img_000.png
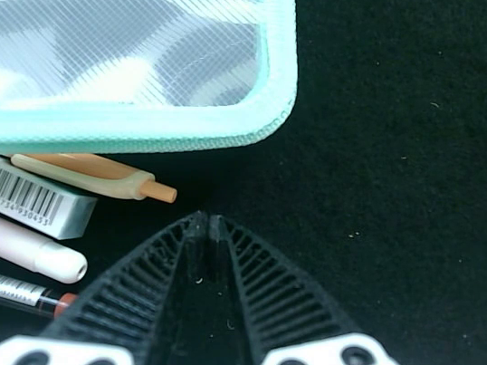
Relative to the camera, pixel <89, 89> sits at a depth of 16.4 centimetres.
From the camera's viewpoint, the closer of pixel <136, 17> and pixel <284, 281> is pixel <284, 281>.
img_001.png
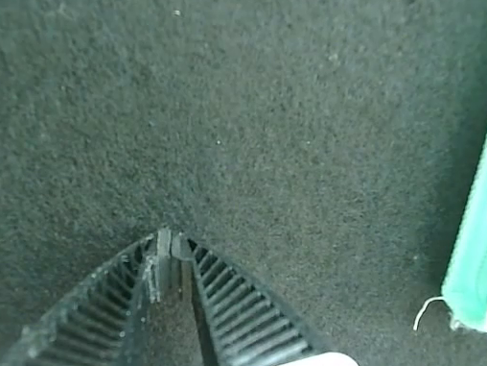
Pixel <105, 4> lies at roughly 14.2 centimetres from the camera.
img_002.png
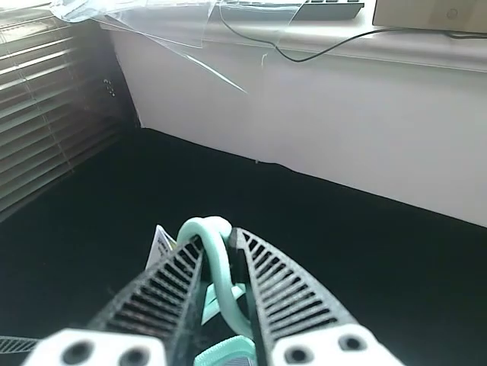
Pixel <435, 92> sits 39.0 centimetres from the camera.
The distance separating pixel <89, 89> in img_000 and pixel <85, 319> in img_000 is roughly 10.6 centimetres.
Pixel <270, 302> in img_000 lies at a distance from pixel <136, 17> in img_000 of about 12.9 centimetres.
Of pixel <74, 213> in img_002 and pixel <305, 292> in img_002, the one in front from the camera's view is pixel <305, 292> in img_002.
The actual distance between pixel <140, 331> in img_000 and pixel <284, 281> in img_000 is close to 3.6 centimetres.
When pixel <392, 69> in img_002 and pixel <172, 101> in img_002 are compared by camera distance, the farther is pixel <172, 101> in img_002.
